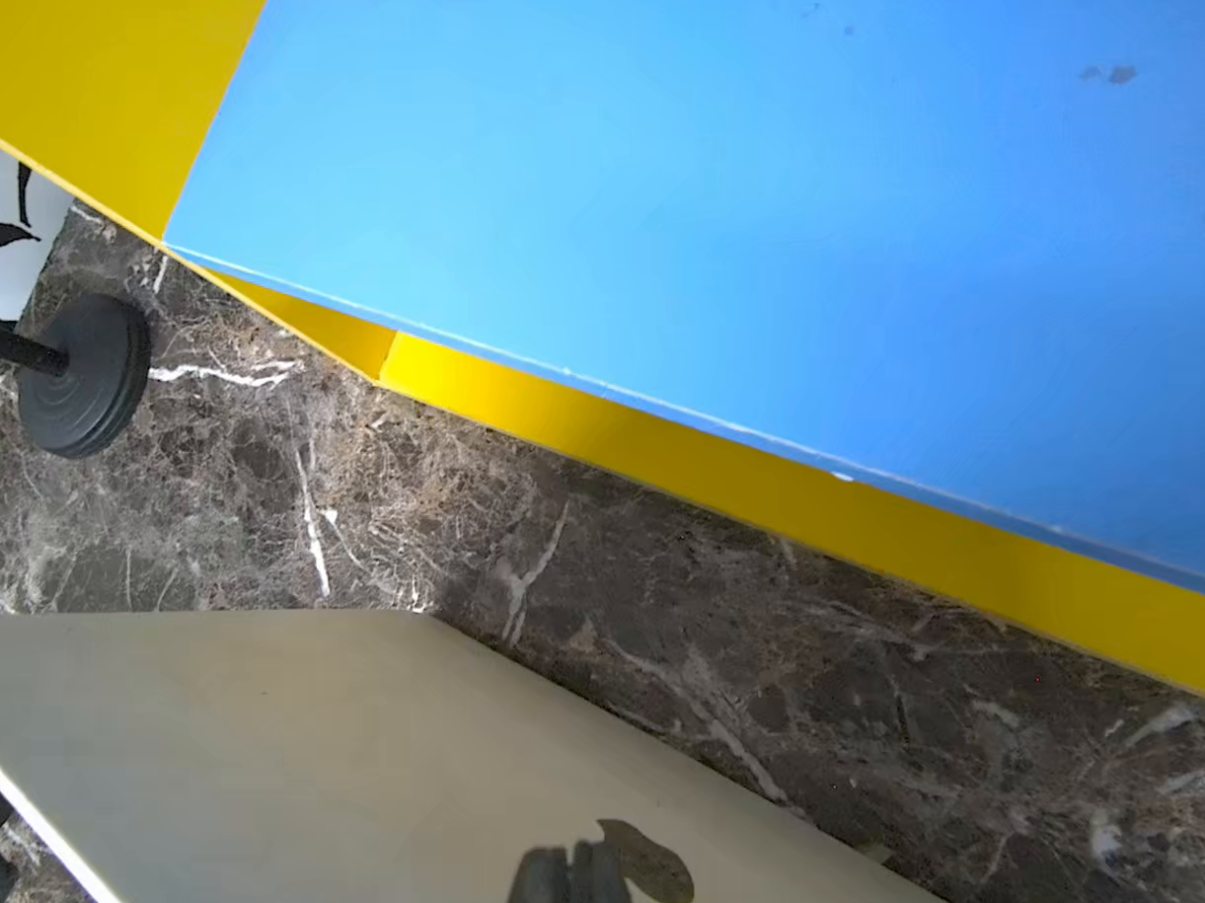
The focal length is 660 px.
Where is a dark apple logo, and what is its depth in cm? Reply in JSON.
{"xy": [655, 873], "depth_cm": 14.6}
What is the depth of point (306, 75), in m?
0.236
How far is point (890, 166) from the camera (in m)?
0.158
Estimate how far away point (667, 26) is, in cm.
18.8
